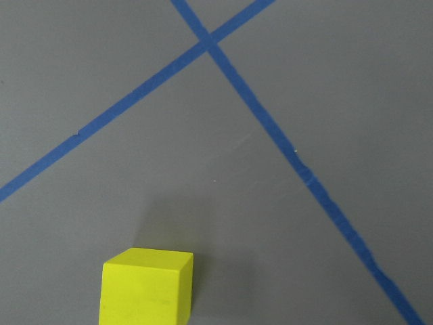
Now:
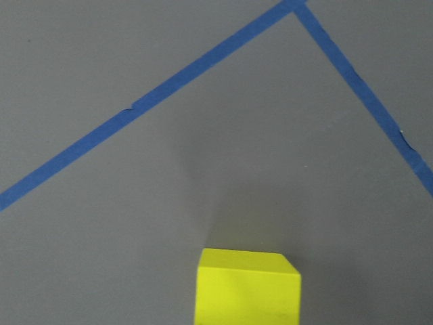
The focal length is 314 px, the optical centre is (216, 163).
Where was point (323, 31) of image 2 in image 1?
[232, 67]
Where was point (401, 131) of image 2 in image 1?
[296, 151]
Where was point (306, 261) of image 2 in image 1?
[214, 260]
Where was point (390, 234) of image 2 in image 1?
[284, 239]
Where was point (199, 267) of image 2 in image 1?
[104, 263]
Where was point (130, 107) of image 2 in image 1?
[77, 133]
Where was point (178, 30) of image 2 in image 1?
[114, 70]
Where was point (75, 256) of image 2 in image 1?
[35, 251]
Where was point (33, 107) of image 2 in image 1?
[5, 134]
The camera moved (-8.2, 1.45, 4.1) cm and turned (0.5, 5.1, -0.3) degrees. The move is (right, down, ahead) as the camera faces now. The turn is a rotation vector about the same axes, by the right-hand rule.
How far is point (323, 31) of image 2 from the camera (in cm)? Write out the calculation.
Same point in image 1: (232, 67)
Lens distortion: small
Corrected for the turn = (232, 67) rotated by (-0.5, -5.1, 0.3) degrees = (205, 70)
Parallax in x = 205 - 323 = -118 px
Pixels from centre = 205 - 216 = -11 px
Depth = (focal length * move right - pixels from centre * move ahead) / parallax = (314 * (-8.2) - (-11) * 4.1) / (-118) = (-2574.8 - (-45.1)) / (-118) = -2529.7 / (-118) = 21.4 cm
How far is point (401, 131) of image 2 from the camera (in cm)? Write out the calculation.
Same point in image 1: (296, 151)
Lens distortion: small
Corrected for the turn = (296, 151) rotated by (-0.5, -5.1, 0.3) degrees = (267, 154)
Parallax in x = 267 - 401 = -134 px
Pixels from centre = 267 - 216 = 51 px
Depth = (focal length * move right - pixels from centre * move ahead) / parallax = (314 * (-8.2) - 51 * 4.1) / (-134) = (-2574.8 - 209.1) / (-134) = -2783.9 / (-134) = 20.8 cm
